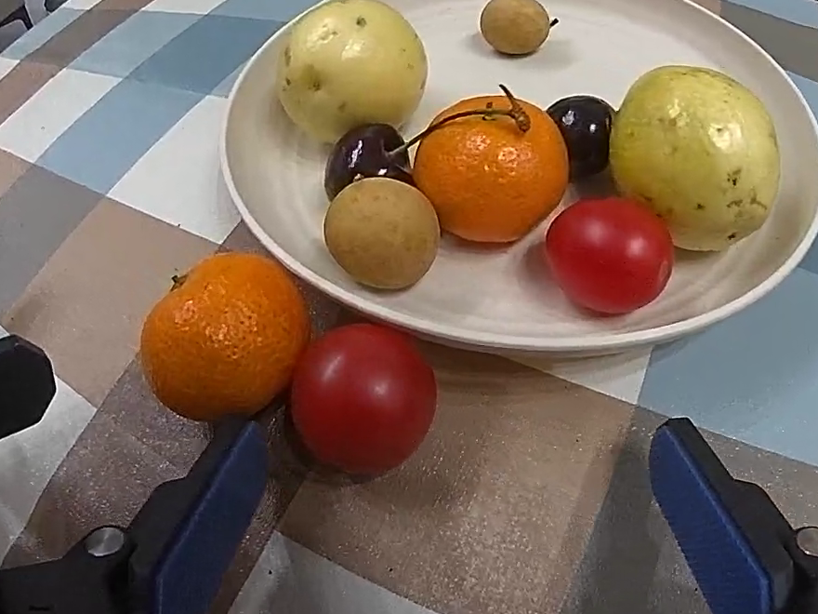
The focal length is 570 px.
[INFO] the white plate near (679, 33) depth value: 23.6 centimetres.
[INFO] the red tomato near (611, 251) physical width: 3.4 centimetres.
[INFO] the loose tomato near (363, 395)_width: 3.4 centimetres.
